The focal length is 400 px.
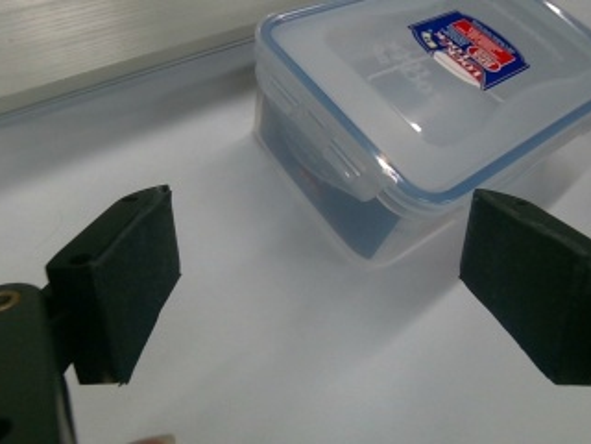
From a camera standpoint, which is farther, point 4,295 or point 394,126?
point 394,126

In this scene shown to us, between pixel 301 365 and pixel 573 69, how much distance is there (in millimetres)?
202

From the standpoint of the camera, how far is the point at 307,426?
0.524 feet

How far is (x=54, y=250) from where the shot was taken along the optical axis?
0.580 ft

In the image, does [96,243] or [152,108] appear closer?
[96,243]

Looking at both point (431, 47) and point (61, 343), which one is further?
point (431, 47)

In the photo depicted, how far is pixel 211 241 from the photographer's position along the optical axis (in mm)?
195

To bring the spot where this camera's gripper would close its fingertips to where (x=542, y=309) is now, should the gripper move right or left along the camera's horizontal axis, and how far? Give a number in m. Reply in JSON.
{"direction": "right", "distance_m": 0.047}

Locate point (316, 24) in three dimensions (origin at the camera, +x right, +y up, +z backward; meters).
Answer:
(0.010, 0.091, -0.186)

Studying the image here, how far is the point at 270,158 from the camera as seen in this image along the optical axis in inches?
8.95

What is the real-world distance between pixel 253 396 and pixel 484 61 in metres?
0.185

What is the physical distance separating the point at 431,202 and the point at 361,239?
1.98 inches

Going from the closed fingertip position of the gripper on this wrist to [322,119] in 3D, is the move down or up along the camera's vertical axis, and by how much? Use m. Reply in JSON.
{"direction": "up", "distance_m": 0.037}

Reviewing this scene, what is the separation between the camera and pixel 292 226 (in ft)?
0.683

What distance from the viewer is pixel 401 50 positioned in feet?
0.608

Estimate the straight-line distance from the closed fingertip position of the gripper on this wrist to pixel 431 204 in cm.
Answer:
5.9

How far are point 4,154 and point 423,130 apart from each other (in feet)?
0.656

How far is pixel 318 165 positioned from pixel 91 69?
144 mm

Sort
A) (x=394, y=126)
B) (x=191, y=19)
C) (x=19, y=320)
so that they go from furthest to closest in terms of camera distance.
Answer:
(x=191, y=19) > (x=394, y=126) > (x=19, y=320)

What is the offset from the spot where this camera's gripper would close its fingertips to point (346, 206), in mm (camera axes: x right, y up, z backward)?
(19, 3, -76)

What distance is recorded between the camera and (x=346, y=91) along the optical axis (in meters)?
0.167

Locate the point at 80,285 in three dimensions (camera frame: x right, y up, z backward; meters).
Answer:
(-0.038, -0.011, -0.071)

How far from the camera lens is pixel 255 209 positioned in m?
0.209

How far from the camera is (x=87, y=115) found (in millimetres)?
220

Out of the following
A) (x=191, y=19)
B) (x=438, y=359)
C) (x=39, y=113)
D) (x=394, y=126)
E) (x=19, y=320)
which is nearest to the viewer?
(x=19, y=320)

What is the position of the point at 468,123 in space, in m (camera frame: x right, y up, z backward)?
(0.073, 0.042, -0.170)

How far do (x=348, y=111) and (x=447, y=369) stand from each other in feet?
0.408
